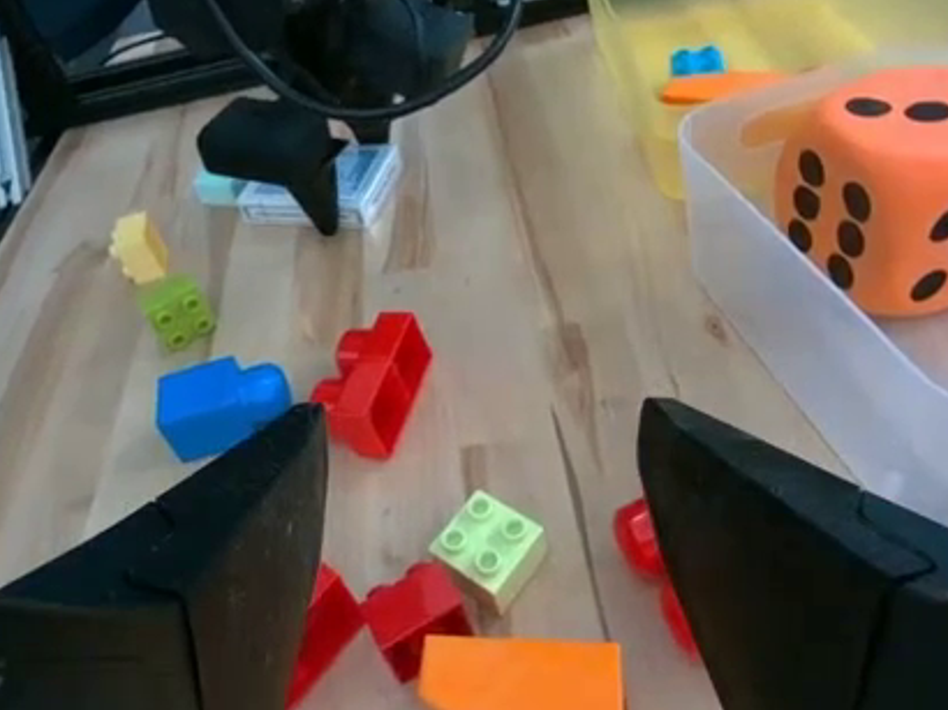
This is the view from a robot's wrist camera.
> Fingertips to the orange dotted die at pixel 923,167, what's the distance? Give it in cm. Leave out the unit.
26.0
> Fingertips to the orange block at pixel 512,688, what's the distance? Give it in cm. Leave out the unit.
15.5
